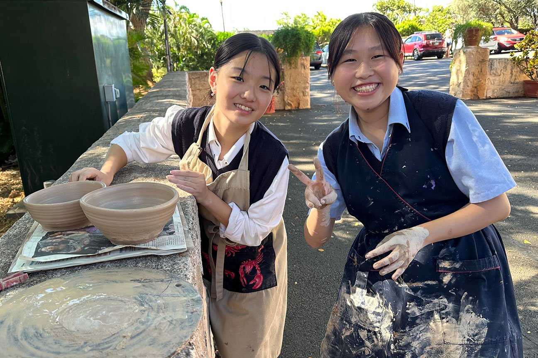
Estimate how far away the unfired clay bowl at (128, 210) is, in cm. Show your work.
Endpoints: (79, 203), (177, 203)
Real size ≈ 33.8 cm
Apparent size = 177 - 79 = 98 px
Focal length ≈ 400 px
Depth = focal length · real size / apparent size = 400 · 33.8 / 98 = 138.0 cm
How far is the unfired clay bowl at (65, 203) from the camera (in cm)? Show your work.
Endpoints: (23, 202), (106, 186)
Real size ≈ 31.1 cm
Apparent size = √((106 - 23)² + (202 - 186)²) = 85 px
Depth = focal length · real size / apparent size = 400 · 31.1 / 85 = 146.4 cm
